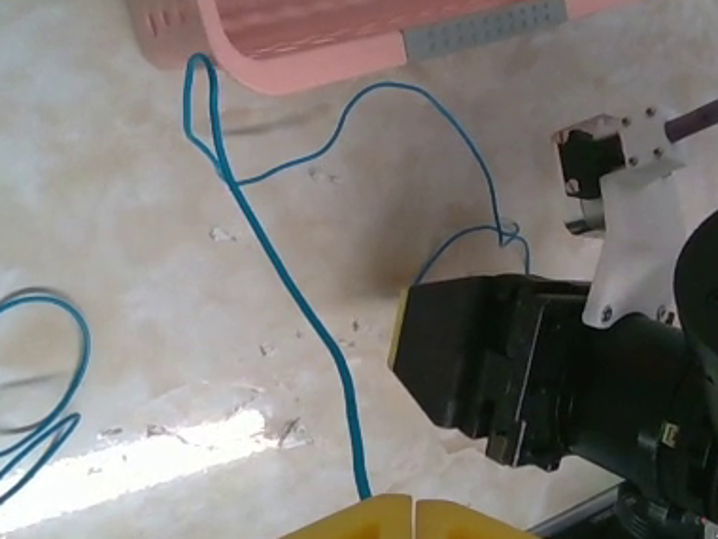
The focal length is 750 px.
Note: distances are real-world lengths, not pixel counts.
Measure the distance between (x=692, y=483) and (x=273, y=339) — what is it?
0.175m

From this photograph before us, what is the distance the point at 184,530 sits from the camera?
30.9cm

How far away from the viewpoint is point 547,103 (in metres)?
0.395

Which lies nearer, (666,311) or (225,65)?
(225,65)

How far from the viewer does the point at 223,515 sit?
1.043 ft

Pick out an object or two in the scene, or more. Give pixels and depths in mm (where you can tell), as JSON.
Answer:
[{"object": "pink basket", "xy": [441, 33], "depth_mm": 245}, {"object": "blue cable", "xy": [290, 290]}]

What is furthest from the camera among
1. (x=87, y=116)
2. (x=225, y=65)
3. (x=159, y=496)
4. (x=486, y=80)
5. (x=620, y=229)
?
(x=486, y=80)

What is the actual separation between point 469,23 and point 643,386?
0.440ft

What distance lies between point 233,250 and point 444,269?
0.114m

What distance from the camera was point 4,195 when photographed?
258 millimetres

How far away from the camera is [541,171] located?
1.309 feet

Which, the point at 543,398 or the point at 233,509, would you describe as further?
the point at 233,509

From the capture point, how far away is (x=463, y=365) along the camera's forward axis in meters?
0.272

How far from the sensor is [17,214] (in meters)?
0.261

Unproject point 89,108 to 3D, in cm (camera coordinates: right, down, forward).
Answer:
(-9.5, -5.7, 26.9)

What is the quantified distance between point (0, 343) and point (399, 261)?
0.171 m

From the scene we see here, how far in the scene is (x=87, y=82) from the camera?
268mm

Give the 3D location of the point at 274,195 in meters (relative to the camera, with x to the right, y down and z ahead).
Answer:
(-0.035, -0.031, 0.313)
